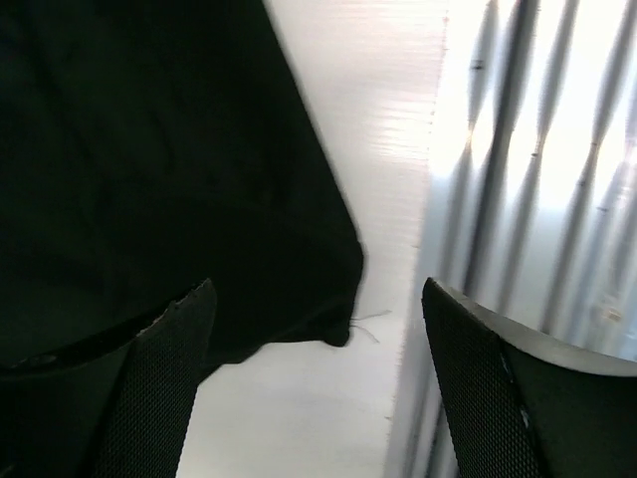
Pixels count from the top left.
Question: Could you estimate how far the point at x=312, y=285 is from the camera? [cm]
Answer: 24.2 centimetres

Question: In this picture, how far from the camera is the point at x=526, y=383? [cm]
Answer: 7.5 centimetres

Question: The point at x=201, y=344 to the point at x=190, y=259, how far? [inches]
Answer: 4.6 inches

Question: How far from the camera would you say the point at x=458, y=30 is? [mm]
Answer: 202 millimetres

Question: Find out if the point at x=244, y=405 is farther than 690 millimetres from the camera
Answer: nope

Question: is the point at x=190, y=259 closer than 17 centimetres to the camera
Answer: nope

